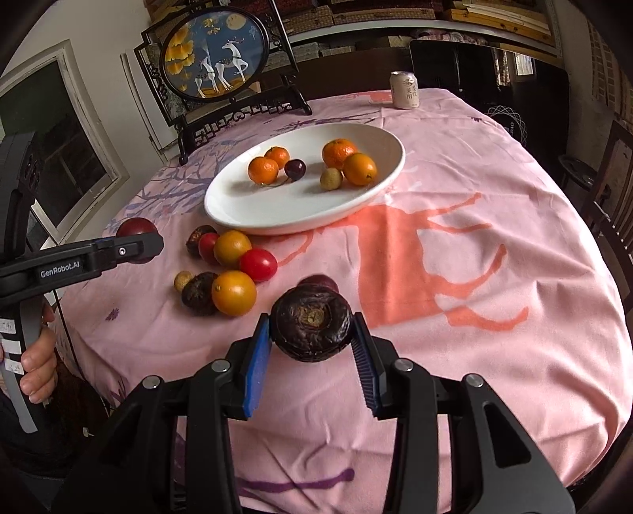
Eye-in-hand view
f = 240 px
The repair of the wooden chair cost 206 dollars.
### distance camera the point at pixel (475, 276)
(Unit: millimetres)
156 mm

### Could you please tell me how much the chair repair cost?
206 dollars

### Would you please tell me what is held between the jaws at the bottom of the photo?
A dark, wrinkled, round fruit is between the jaws.

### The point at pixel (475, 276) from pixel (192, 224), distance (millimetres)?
338 mm

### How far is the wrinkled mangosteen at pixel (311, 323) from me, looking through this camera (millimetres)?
110 mm

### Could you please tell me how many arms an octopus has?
Eight arms

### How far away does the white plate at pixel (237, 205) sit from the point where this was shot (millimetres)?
296 mm

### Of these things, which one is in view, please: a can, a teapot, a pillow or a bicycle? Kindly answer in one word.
Can

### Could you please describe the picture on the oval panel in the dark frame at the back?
It shows pale deer-like animals and golden-yellow foliage on a dark blue background.

